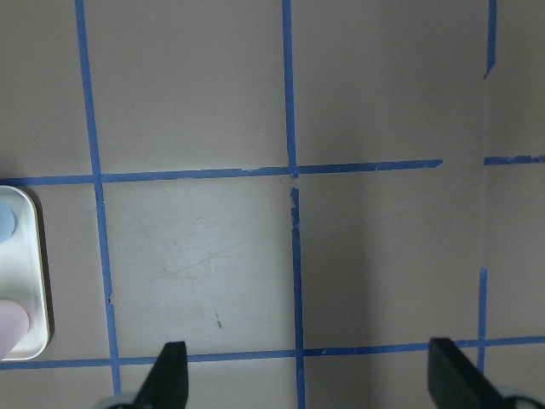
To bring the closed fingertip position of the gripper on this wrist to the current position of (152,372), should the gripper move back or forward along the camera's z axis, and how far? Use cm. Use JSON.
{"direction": "back", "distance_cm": 3.8}

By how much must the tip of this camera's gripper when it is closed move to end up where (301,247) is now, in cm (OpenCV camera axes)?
(2.1, -0.5, 33.9)

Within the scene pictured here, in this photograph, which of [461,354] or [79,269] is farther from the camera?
[79,269]

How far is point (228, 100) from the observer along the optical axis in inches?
18.71

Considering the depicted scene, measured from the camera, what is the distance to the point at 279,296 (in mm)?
506

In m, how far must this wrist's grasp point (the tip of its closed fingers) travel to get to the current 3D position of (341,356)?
0.391

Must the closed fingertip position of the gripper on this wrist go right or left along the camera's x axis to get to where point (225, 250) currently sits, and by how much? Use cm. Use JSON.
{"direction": "left", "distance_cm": 7.5}

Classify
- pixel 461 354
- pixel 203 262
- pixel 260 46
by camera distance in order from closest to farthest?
1. pixel 461 354
2. pixel 260 46
3. pixel 203 262

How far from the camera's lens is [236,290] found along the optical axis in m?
0.504

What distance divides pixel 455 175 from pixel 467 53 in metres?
0.147

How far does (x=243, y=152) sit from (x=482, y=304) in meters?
0.365

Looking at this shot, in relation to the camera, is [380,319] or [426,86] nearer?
[426,86]

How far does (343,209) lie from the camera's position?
0.494m

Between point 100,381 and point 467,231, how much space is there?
0.513 m

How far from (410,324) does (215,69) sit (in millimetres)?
404

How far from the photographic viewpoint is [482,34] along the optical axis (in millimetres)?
471

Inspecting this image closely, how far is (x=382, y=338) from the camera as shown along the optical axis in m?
0.516

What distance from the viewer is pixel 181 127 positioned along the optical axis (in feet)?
1.568

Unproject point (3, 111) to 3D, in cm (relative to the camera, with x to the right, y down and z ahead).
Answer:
(-32.5, -11.4, 47.1)

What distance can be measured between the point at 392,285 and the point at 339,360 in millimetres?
122

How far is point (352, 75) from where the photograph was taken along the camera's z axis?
474 mm

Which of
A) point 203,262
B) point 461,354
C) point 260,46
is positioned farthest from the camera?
point 203,262

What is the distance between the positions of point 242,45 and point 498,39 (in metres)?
0.307

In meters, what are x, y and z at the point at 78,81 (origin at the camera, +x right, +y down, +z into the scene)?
(-0.233, -0.148, 0.469)

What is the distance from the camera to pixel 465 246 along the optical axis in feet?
1.651

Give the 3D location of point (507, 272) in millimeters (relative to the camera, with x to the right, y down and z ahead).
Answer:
(299, 85, 508)
